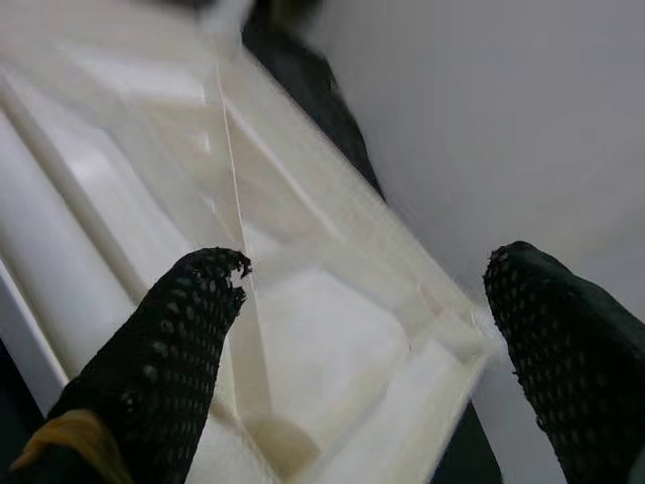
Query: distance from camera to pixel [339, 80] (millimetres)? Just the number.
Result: 807
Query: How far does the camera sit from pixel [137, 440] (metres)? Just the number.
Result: 0.057
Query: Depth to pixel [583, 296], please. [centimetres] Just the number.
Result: 7.2
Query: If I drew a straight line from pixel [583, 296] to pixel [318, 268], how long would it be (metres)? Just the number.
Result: 0.247
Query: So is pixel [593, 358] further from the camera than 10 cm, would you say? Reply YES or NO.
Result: NO.
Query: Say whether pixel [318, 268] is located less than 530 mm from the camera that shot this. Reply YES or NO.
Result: YES.
